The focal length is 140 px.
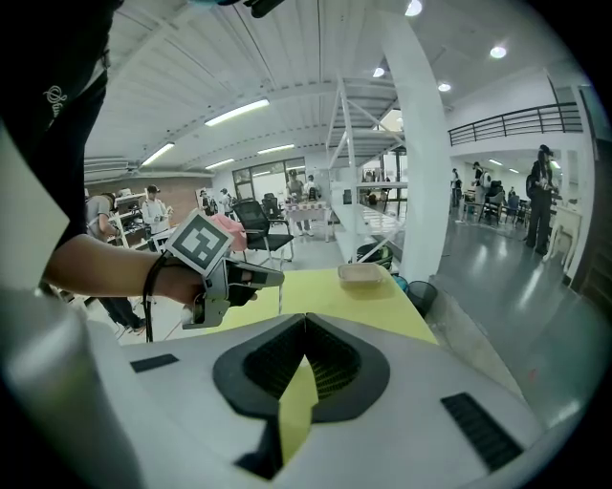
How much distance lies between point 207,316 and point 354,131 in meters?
1.327

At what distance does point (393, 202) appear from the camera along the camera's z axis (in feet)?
16.587

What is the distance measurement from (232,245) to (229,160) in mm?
4084

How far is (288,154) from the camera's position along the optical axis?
15.748ft

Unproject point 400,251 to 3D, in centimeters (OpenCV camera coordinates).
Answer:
(112.2, 9.4, 150.1)

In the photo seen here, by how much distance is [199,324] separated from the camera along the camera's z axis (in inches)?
6.45

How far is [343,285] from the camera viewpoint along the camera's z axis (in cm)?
52.0

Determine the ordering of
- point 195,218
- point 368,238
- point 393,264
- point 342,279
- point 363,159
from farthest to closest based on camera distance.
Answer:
point 368,238, point 363,159, point 393,264, point 342,279, point 195,218

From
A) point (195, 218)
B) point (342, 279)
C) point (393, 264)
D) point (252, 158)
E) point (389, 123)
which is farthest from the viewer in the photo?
point (252, 158)

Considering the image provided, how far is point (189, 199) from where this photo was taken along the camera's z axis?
4.587 meters

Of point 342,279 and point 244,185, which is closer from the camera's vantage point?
point 342,279

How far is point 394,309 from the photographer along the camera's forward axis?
0.369m

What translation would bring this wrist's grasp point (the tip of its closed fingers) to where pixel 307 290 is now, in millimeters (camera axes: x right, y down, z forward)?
(19, 123, 415)

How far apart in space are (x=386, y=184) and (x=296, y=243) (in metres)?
2.187

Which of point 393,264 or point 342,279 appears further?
point 393,264

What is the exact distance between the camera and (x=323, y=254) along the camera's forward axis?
7.803 ft

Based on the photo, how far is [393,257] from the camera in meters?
1.612

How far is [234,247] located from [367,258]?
1.989 meters

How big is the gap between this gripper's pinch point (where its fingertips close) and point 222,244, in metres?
0.128

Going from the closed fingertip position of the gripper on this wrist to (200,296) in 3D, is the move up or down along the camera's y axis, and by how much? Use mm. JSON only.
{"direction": "down", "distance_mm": 24}

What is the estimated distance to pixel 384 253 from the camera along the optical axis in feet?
4.218

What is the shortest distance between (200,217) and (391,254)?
1508 mm

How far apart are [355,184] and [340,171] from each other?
507.1 cm

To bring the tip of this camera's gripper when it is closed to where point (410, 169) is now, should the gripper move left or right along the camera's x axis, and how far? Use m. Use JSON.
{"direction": "right", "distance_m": 0.796}

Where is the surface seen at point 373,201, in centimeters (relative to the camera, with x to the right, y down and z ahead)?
(291.6, -175.7, 559.7)

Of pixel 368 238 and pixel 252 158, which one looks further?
pixel 252 158

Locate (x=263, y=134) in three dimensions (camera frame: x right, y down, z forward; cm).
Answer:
(-119.2, -322.0, 355.0)
